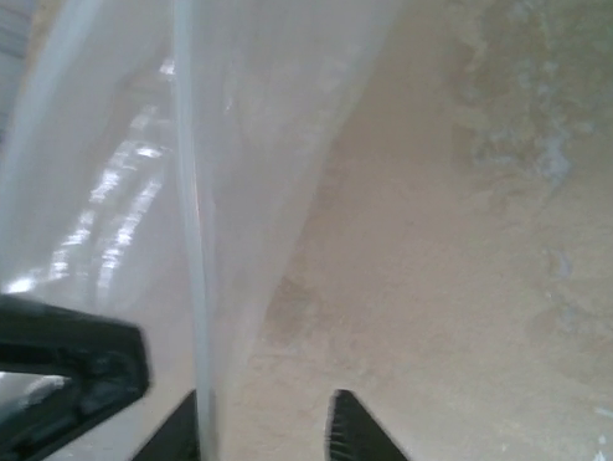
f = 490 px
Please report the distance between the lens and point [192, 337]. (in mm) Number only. 296
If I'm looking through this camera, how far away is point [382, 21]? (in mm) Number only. 271
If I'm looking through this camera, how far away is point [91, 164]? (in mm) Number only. 341
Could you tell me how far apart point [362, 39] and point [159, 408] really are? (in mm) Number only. 262
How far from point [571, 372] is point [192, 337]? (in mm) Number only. 200
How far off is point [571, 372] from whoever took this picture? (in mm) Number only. 205
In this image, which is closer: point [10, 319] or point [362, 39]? point [10, 319]
